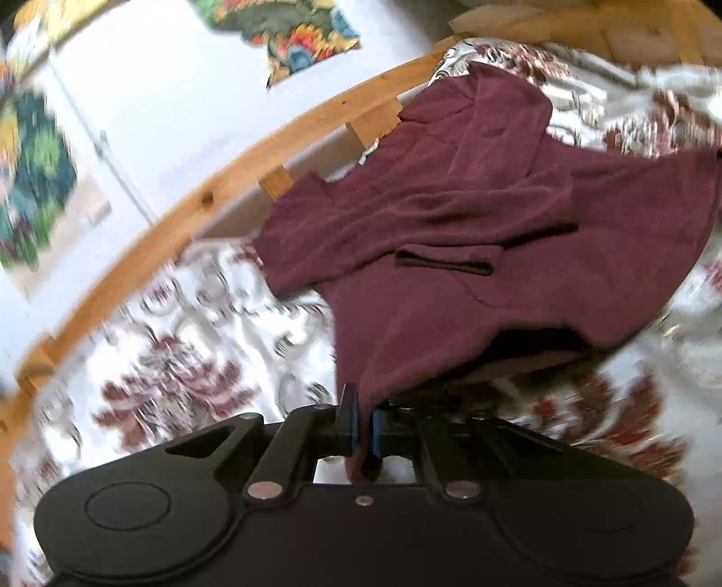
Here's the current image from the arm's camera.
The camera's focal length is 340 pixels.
> Are the camera and the floral bedspread at (180, 361) separated by more than 64 centimetres?
(1) Yes (2) No
2
> Find the depth of the curved wooden bed rail at (216, 198).
(1) 29.4 centimetres (2) 47.9 centimetres
2
> I'm wondering how far the curved wooden bed rail at (216, 198) is from the small maroon garment at (474, 252).
(1) 40.6 centimetres (2) 67.7 centimetres
1
> Could you work out the distance between point (431, 90) and the floral bedspread at (180, 361)?
(1) 115.4 centimetres (2) 27.6 centimetres (3) 56.4 centimetres (4) 236.0 centimetres
3
> Range to the small maroon garment at (474, 252)?
(1) 6.4 centimetres (2) 13.4 centimetres (3) 59.2 centimetres (4) 28.1 centimetres
4
> Depth-wise, which is further back, point (431, 90) or point (297, 465)?
(1) point (431, 90) (2) point (297, 465)
1
> Estimate the extra distance from the camera to point (515, 66) compared with point (604, 399).
(1) 25.0 centimetres (2) 51.8 centimetres
1
